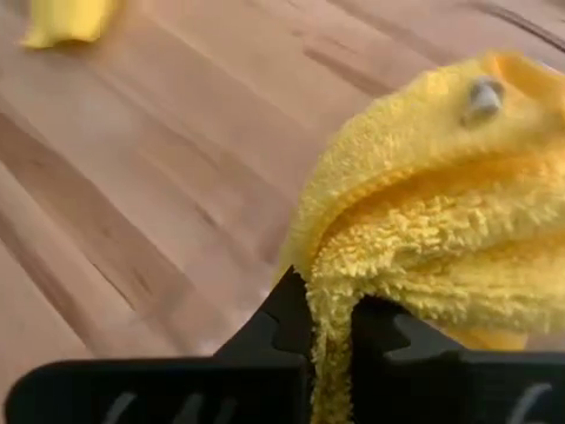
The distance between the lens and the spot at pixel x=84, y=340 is 278 mm.
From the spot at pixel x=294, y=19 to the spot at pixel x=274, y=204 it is 145 mm.
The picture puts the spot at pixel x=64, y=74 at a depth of 334 mm.
